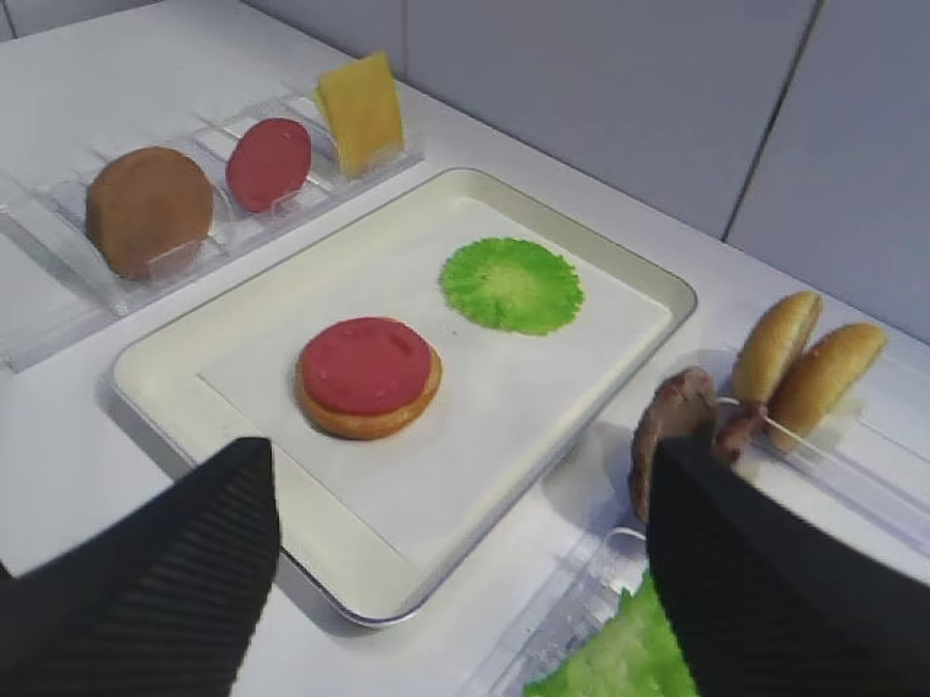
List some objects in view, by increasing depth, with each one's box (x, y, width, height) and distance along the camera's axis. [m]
1. green lettuce: [523, 574, 176, 123]; 0.303 m
2. white tray: [113, 170, 583, 456]; 0.411 m
3. brown bun: [769, 324, 119, 128]; 0.420 m
4. brown bun: [732, 290, 90, 114]; 0.430 m
5. brown bun: [295, 347, 148, 93]; 0.441 m
6. brown bun: [86, 147, 128, 133]; 0.496 m
7. green lettuce: [440, 238, 144, 97]; 0.571 m
8. yellow cheese slice: [315, 52, 89, 125]; 0.645 m

